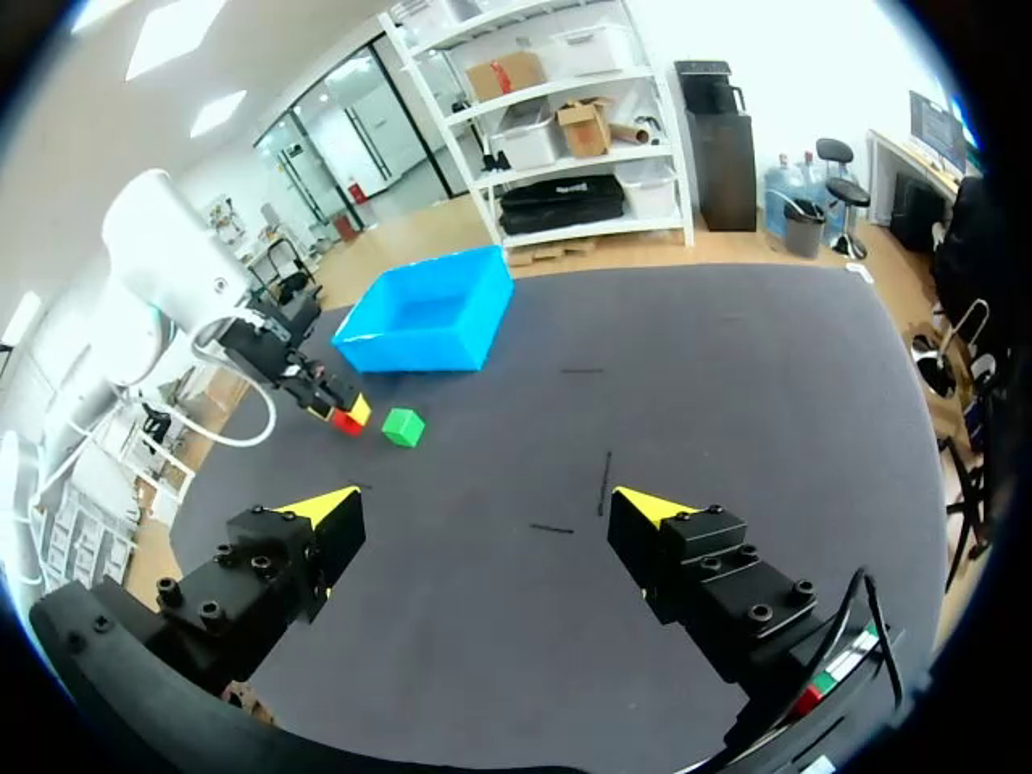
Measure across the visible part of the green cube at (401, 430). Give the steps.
Real span ≈ 4.3 cm
Edges: (394, 444), (412, 409)
Span in pixels = √((412 - 394)² + (444 - 409)²) = 39 px
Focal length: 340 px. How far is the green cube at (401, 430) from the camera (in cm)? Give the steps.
Distance from the camera = focal length × real span / span in pixels = 340 × 4.3 / 39 = 37.5 cm
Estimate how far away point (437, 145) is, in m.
3.10
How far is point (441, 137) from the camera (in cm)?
302.8
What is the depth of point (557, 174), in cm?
181.2
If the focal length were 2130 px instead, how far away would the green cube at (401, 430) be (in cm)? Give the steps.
Distance from the camera = focal length × real span / span in pixels = 2130 × 4.3 / 39 = 234.8 cm
